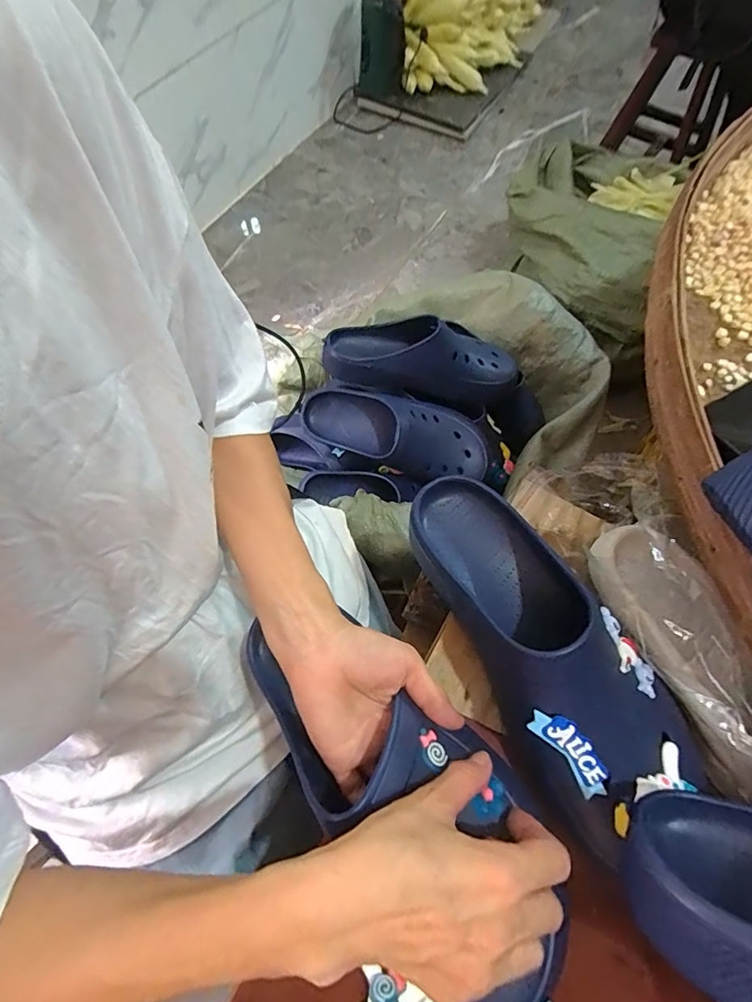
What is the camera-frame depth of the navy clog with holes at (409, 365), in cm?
74.3
